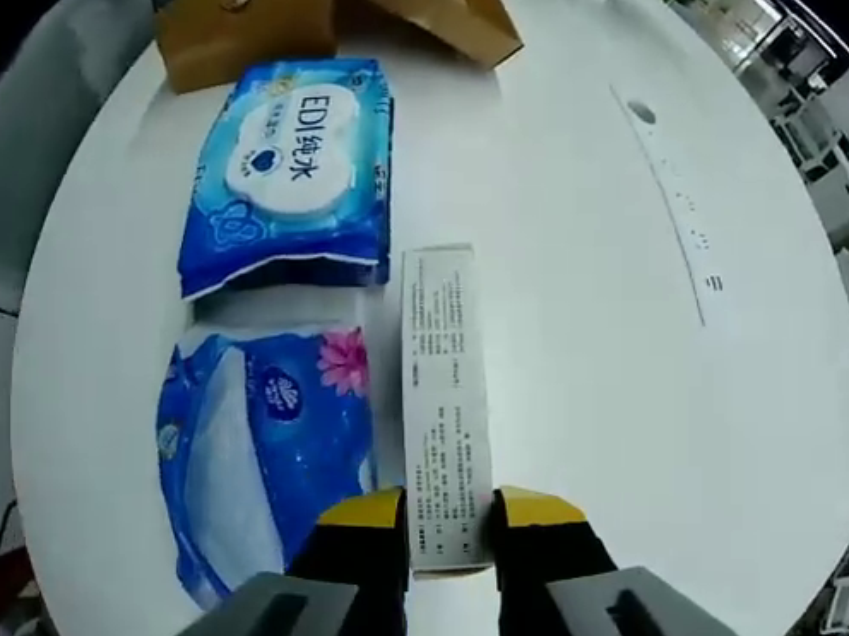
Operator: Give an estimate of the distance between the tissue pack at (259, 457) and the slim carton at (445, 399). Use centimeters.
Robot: About 7.1 centimetres
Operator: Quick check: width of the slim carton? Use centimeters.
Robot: About 2.7 centimetres
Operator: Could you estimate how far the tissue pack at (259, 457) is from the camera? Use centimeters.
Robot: About 11.0 centimetres
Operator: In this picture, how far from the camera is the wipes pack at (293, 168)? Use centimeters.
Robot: About 16.1 centimetres
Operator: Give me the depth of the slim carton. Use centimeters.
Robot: About 11.2 centimetres
